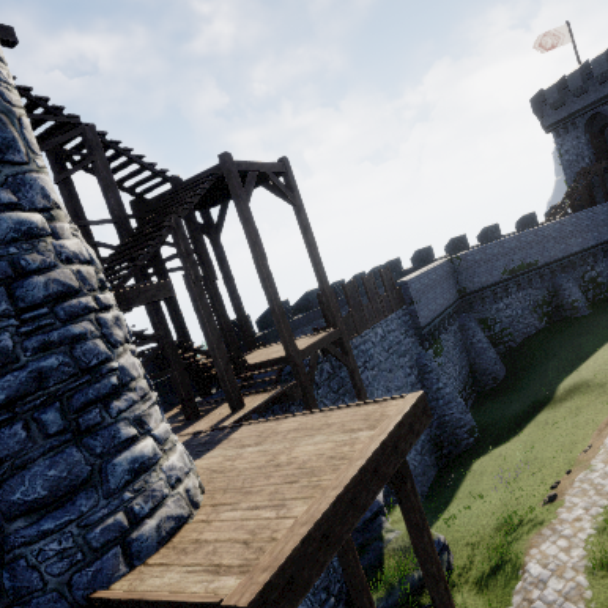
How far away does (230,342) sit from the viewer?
15.8 metres

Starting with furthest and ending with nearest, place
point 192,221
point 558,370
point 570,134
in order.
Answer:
1. point 570,134
2. point 558,370
3. point 192,221

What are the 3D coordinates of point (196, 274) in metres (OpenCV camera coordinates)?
(-2.61, -0.72, 13.02)

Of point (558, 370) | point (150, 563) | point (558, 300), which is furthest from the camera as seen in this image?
point (558, 300)

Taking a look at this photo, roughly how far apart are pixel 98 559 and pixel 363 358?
15.3 meters

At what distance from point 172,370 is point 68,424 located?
7.37m

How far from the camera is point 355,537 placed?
14156mm

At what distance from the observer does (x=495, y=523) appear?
49.4ft

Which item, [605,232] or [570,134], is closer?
[605,232]

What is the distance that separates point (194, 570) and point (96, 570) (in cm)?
124

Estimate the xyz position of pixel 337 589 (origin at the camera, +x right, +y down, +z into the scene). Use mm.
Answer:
(904, 7170, 12557)

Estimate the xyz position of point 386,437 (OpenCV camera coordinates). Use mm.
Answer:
(1240, 1956, 7277)

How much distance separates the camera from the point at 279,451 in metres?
8.46

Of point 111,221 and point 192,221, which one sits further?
point 192,221

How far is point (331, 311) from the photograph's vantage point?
1719cm

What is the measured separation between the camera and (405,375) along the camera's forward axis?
2340cm

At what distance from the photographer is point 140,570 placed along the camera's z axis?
19.7ft

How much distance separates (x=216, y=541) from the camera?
605 cm

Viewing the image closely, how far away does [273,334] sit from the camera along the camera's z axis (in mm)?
21886

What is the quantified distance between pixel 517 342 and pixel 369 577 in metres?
24.2

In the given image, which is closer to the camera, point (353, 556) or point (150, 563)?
point (150, 563)

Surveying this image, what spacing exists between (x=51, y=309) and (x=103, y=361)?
2.98 ft

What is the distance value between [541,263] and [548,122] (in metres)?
15.2
